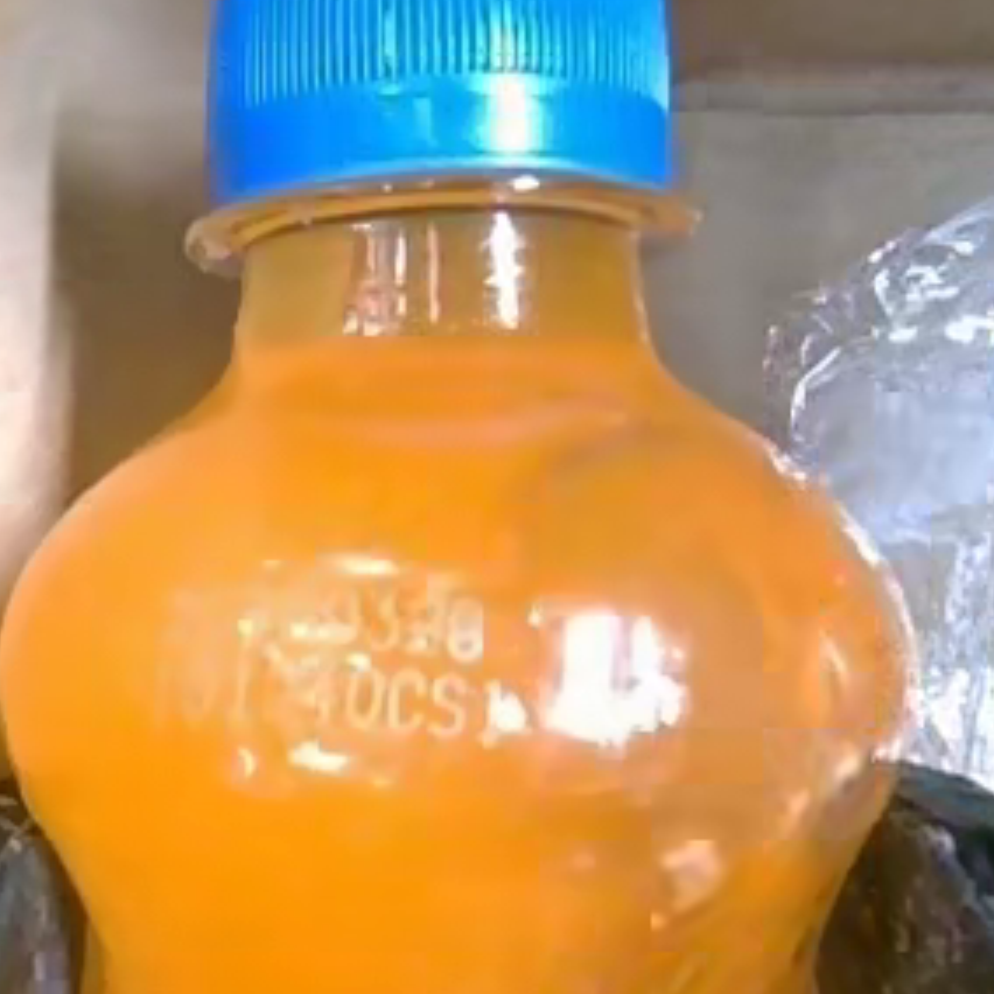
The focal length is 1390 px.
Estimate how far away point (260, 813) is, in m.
0.076
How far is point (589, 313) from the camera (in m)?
0.082
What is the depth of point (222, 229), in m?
0.084
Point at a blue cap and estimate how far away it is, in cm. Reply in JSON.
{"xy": [435, 40], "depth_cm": 7.6}
